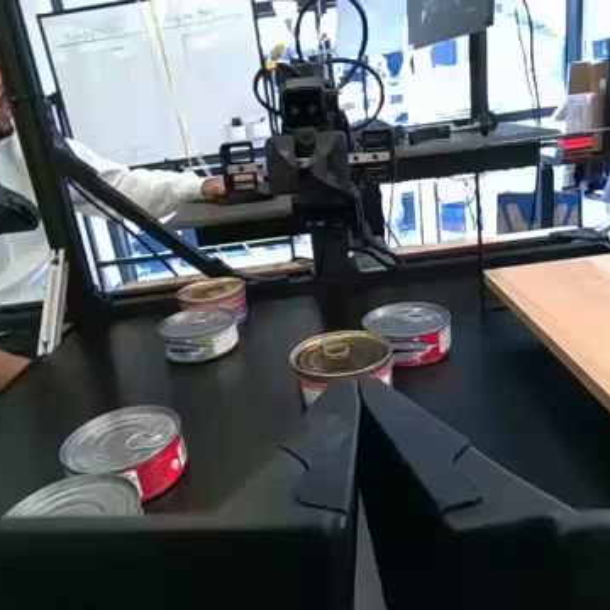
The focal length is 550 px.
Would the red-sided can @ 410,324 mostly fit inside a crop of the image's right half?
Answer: yes
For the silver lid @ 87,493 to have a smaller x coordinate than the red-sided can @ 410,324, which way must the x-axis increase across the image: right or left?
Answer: right
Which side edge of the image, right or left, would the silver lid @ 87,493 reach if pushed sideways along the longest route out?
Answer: right
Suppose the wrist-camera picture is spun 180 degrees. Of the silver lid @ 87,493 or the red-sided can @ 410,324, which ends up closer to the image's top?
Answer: the silver lid
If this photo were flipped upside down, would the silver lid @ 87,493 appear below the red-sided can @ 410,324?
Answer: no
